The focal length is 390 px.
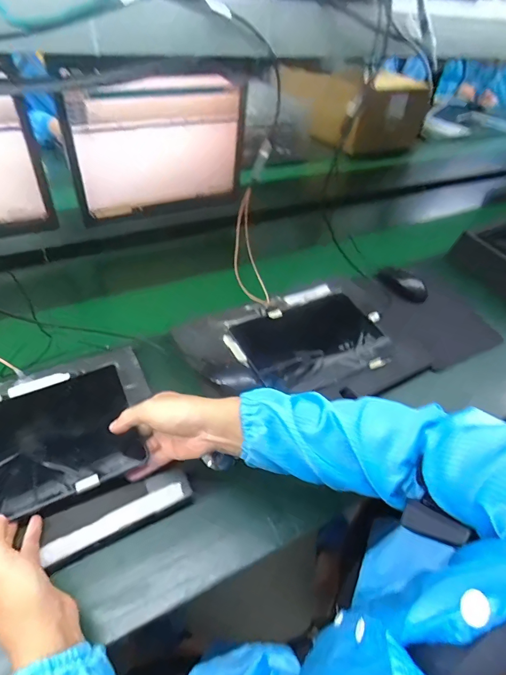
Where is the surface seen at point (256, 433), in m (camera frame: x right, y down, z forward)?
(0.004, 0.103, 0.417)

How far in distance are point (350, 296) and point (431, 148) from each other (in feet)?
3.01

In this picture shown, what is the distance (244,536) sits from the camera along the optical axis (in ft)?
1.54

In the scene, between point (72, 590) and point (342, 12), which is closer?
point (72, 590)

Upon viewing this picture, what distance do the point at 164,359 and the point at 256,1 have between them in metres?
0.47

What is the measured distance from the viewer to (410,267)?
2.701ft

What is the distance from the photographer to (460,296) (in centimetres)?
79.7

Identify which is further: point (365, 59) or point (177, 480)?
point (365, 59)

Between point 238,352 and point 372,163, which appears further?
point 372,163

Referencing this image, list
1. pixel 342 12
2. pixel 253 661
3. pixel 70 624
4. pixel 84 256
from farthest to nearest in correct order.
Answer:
pixel 84 256 > pixel 253 661 > pixel 342 12 > pixel 70 624

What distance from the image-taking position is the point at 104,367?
1.836 ft

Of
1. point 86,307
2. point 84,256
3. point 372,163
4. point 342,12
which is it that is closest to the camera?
point 342,12

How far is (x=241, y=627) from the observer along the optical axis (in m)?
0.93

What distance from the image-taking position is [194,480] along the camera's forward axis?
0.51m

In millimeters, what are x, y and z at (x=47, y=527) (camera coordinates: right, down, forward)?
(-226, 209, 431)

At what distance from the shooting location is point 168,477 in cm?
48.4

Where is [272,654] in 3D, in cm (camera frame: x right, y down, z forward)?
(2.6, 43.1, 53.2)

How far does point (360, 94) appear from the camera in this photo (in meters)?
1.22

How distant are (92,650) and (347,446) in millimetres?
289

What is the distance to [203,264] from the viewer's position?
105.6 cm

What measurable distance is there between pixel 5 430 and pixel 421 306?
2.389 feet

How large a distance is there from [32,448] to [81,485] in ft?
0.28

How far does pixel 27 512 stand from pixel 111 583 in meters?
0.12
